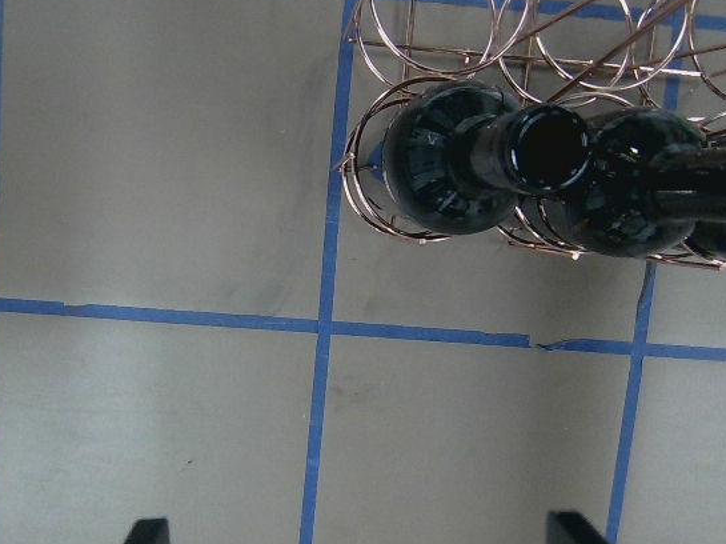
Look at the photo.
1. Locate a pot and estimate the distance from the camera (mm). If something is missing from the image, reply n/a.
n/a
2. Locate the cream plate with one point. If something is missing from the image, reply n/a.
n/a
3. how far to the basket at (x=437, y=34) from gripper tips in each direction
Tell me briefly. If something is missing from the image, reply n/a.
Move 78 millimetres right, 213 millimetres up and 301 millimetres forward.
